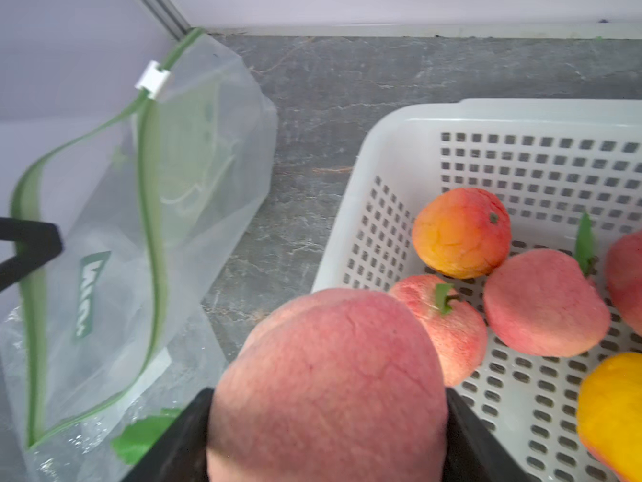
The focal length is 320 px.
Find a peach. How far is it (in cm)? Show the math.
Pixel: (323, 335)
Opposite edges: (212, 405), (446, 405)
Size in pixels = 446 - 212 = 234 px
Actual size ≈ 5.8 cm
Distance from the camera = focal length · actual size / size in pixels = 320 · 5.8 / 234 = 7.9 cm
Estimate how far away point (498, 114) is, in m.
0.212
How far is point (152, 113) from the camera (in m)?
0.150
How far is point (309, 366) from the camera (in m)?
0.073
